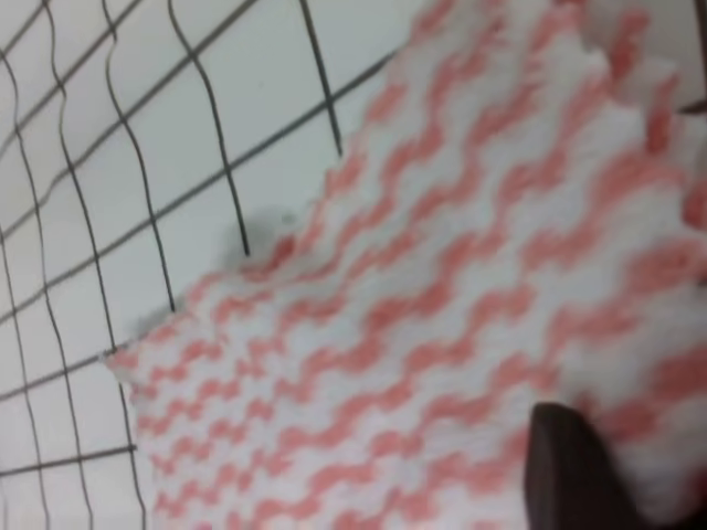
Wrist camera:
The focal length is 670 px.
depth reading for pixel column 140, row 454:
9.9 inches
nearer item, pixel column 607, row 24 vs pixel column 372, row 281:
pixel column 607, row 24
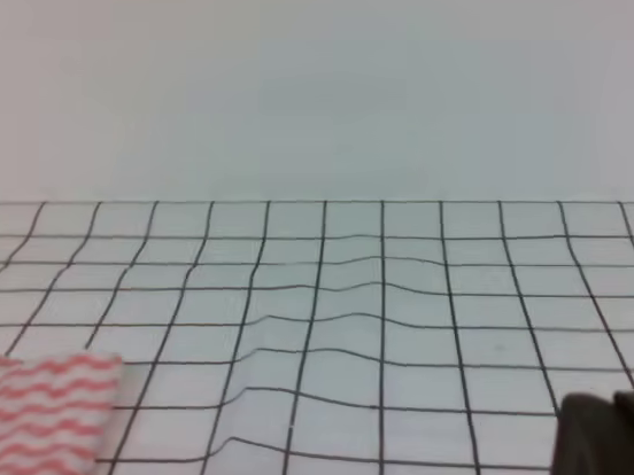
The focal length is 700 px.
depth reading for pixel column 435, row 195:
22.9 inches
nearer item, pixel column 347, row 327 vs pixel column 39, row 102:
pixel column 347, row 327
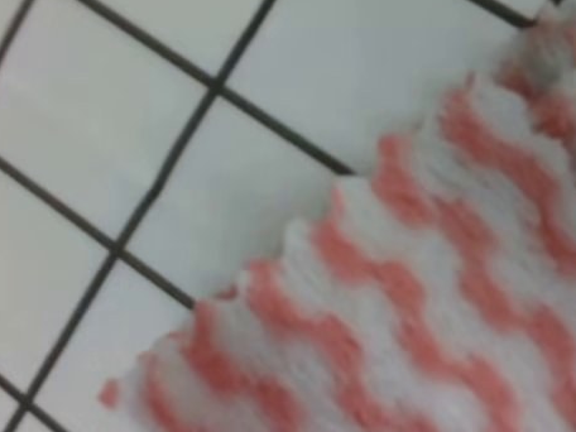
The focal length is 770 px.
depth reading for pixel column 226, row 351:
5.4 inches
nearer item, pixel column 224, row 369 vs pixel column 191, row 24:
pixel column 224, row 369
